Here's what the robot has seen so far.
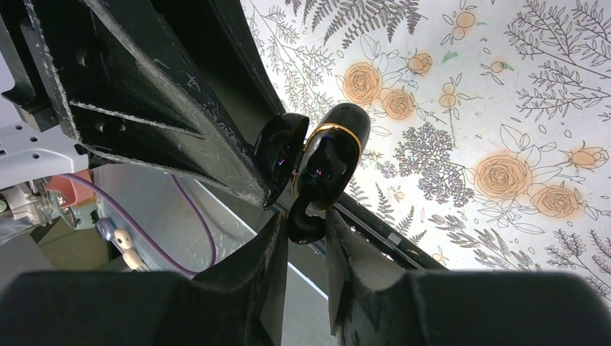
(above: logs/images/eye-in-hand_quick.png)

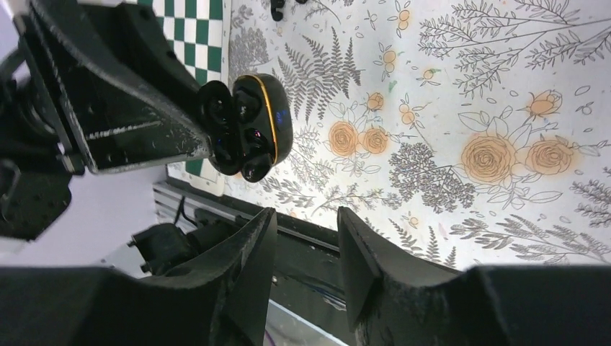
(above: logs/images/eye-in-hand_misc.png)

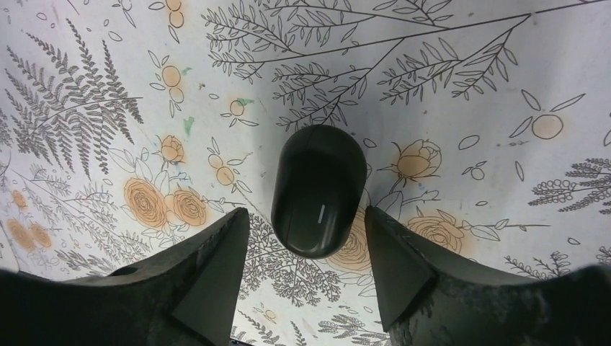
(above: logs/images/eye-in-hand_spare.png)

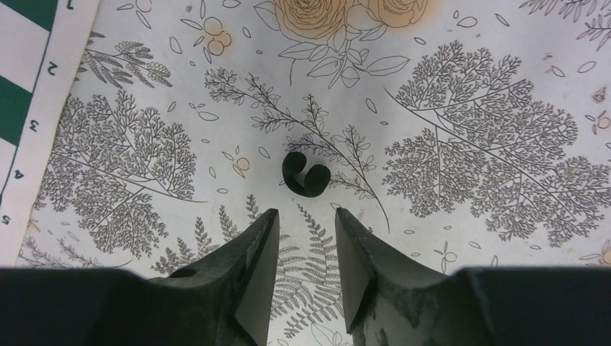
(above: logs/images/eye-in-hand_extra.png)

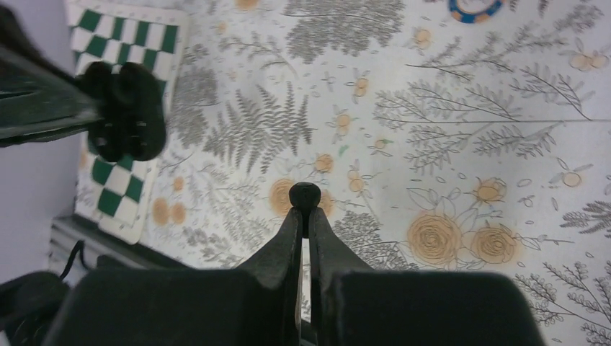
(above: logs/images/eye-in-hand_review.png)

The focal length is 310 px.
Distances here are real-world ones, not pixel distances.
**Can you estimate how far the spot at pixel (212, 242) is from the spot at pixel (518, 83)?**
Around 34.0 cm.

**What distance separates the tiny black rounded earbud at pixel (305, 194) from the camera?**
Around 14.6 cm.

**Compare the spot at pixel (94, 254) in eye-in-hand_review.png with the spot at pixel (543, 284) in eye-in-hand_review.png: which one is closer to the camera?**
The spot at pixel (543, 284) in eye-in-hand_review.png.

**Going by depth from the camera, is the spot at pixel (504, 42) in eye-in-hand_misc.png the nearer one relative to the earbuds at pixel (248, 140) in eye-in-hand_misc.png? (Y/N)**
N.

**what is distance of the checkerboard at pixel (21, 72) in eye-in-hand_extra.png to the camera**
Around 17.1 cm.

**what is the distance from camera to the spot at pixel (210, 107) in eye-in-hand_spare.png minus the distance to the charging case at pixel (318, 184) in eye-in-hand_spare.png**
Around 3.8 cm.

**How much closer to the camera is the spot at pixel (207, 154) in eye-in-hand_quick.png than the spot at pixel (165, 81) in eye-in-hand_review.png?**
30.7 cm.

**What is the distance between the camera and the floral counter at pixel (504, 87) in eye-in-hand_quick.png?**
Around 23.5 cm.

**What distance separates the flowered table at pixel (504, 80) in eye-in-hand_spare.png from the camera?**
Around 11.0 cm.

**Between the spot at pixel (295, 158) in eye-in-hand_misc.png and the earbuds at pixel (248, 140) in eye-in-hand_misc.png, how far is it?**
Around 23.4 cm.

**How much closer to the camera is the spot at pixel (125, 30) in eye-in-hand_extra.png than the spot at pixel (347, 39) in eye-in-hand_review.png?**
12.8 cm.

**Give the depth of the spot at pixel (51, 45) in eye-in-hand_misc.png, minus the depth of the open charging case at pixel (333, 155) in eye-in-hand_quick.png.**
4.3 cm.

